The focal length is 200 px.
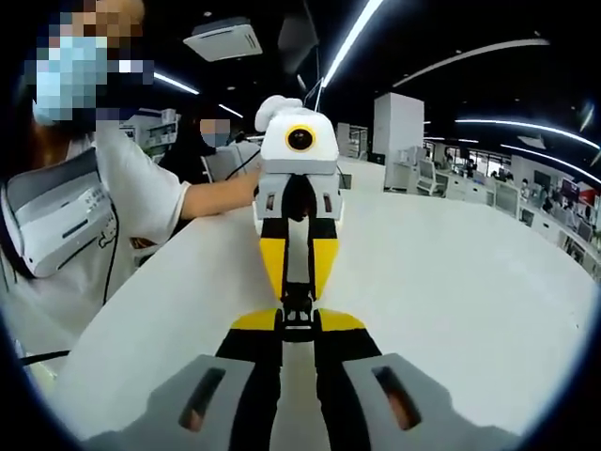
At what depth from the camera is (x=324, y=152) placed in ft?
0.655

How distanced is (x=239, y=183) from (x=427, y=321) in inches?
14.40

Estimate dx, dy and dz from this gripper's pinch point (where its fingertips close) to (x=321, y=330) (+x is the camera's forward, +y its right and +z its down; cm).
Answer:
(-3.8, 0.0, -0.2)

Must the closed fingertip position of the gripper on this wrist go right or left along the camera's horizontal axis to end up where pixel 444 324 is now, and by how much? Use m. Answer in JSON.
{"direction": "right", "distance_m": 0.128}

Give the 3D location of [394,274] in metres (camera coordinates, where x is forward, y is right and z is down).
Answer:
(0.218, 0.116, 0.061)

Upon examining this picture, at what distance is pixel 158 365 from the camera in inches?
3.55

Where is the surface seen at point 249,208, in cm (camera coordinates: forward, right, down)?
(44.3, -11.6, -3.9)

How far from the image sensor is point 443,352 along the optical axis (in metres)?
0.105

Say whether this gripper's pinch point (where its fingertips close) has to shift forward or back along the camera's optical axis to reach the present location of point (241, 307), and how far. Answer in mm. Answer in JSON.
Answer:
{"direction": "forward", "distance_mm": 39}

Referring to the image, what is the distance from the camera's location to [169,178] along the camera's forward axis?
334 millimetres

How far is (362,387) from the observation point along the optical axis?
45 millimetres

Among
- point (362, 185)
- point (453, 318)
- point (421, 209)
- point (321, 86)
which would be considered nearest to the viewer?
point (453, 318)

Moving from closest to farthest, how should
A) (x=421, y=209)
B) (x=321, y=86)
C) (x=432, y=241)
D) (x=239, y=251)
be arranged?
(x=239, y=251) < (x=432, y=241) < (x=421, y=209) < (x=321, y=86)

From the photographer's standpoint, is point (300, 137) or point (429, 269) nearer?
point (300, 137)

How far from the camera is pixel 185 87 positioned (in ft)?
10.667

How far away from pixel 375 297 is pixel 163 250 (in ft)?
0.957

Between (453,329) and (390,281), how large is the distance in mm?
96

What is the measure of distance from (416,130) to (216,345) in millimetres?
5477

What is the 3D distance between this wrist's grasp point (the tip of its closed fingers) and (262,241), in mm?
80

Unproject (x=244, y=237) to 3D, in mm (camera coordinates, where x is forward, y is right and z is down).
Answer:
(305, -88, 19)

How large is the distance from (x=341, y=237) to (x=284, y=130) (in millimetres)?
192

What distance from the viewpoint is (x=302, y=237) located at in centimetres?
31.2

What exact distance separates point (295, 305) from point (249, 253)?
0.144 meters

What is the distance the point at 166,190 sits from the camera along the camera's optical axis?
32.3 centimetres

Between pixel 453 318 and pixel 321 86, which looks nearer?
pixel 453 318

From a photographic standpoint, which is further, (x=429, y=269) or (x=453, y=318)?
(x=429, y=269)

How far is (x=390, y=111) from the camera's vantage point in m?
3.942
